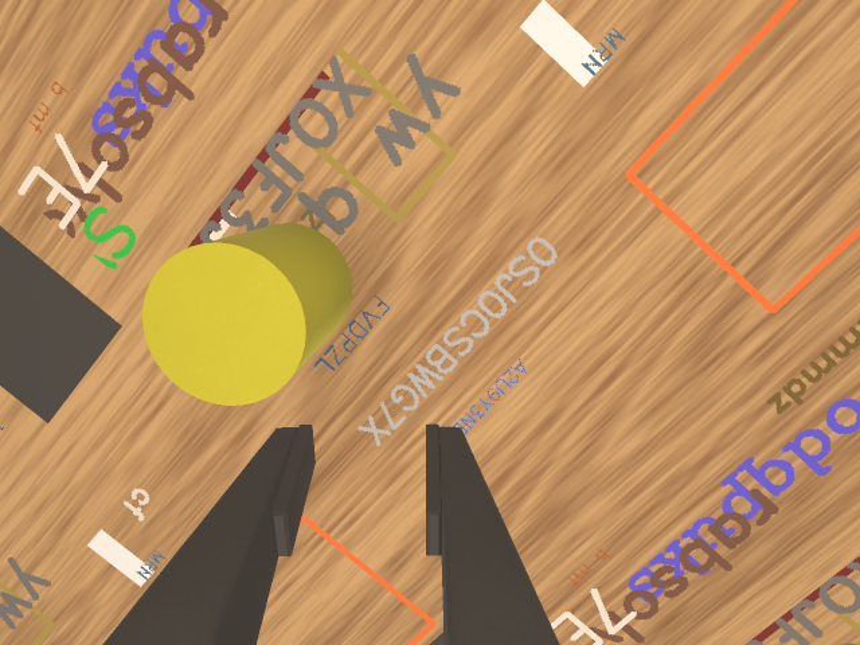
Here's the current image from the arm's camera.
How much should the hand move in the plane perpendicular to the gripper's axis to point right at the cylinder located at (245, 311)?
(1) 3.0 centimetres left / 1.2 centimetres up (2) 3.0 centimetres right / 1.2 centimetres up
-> (1) 3.0 centimetres left / 1.2 centimetres up
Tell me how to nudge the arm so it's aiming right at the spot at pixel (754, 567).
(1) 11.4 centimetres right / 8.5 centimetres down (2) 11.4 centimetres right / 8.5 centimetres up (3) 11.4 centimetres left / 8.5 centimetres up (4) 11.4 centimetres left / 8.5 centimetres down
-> (1) 11.4 centimetres right / 8.5 centimetres down
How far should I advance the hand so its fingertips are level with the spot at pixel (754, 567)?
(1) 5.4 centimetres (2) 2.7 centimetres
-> (1) 5.4 centimetres
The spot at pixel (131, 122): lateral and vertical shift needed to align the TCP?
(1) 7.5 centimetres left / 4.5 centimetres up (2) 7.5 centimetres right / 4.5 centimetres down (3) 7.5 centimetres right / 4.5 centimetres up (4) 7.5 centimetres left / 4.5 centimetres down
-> (1) 7.5 centimetres left / 4.5 centimetres up
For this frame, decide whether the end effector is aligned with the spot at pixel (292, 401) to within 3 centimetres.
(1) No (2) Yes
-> (1) No
